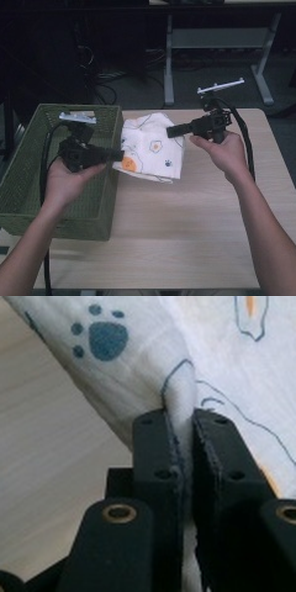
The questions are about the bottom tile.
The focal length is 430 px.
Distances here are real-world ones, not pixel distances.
The vector from pixel (10, 541) to pixel (229, 583) has a length of 22.3 cm.
Measured from the camera, pixel (259, 486) is 7.9 cm away.
Of pixel (229, 583) and pixel (271, 442), the one in front from the camera's view is pixel (229, 583).
